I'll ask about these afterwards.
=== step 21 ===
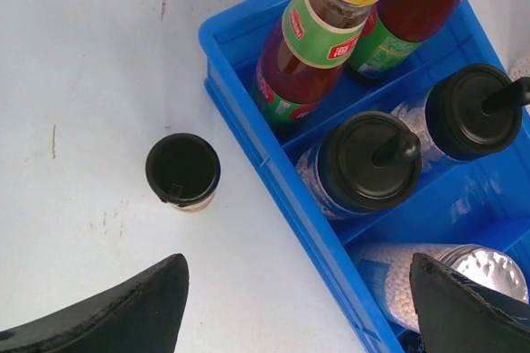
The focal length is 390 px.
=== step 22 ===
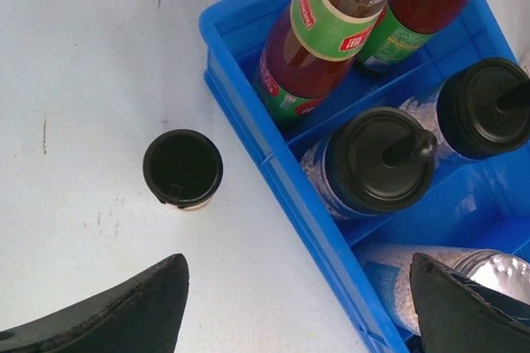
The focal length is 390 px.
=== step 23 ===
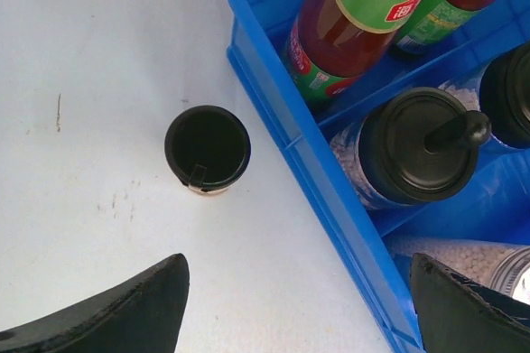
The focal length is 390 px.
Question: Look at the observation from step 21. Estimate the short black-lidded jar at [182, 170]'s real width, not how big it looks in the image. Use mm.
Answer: 41

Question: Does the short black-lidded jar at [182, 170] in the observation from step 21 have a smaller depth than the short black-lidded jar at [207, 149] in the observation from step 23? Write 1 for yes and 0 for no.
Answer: 0

